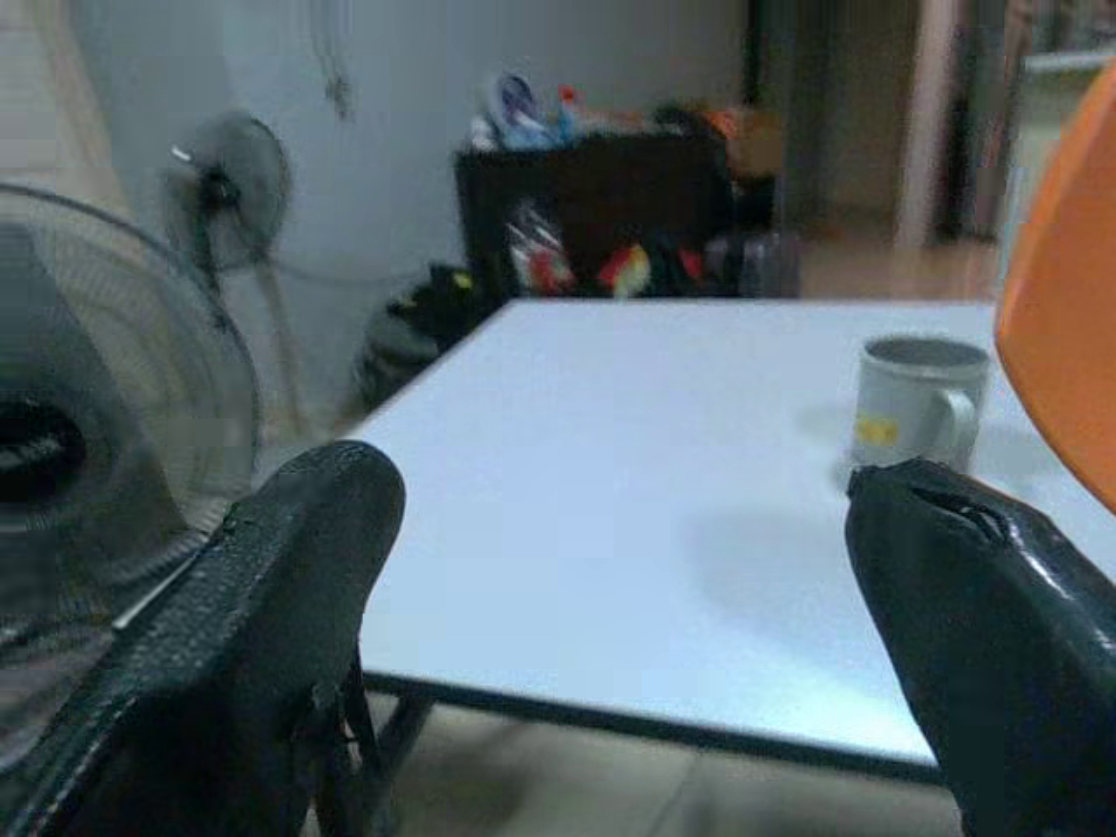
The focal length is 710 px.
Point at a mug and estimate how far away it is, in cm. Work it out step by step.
Pixel: (925, 384)
Endpoints: (859, 396), (978, 408)
Apparent size = √((978 − 859)² + (408 − 396)²) = 120 px
True size ≈ 6.6 cm
Distance from the camera = focal length × true size / apparent size = 710 × 6.6 / 120 = 39.0 cm
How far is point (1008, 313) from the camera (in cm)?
24.0
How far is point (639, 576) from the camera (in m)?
0.388
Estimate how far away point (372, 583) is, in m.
0.092
